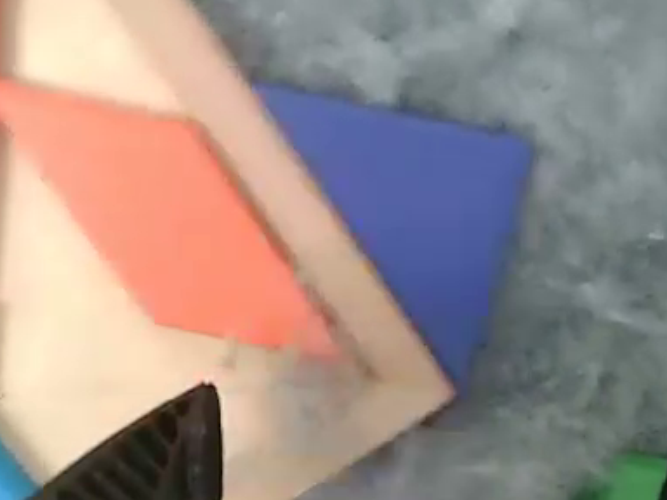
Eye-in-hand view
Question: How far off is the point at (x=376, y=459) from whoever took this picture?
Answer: approximately 162 millimeters

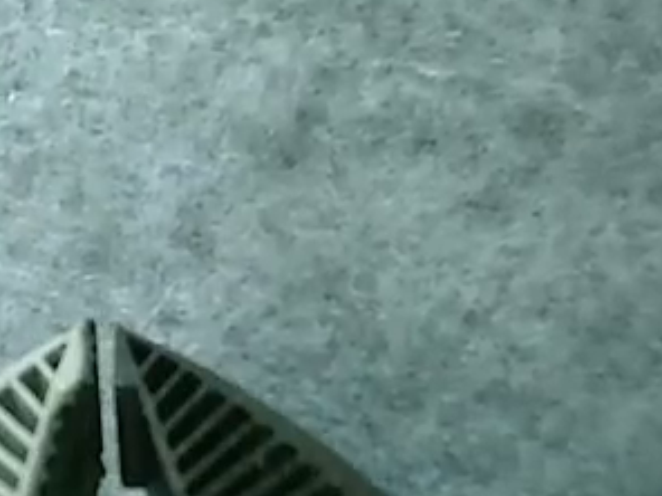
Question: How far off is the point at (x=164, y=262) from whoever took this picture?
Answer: approximately 128 millimeters

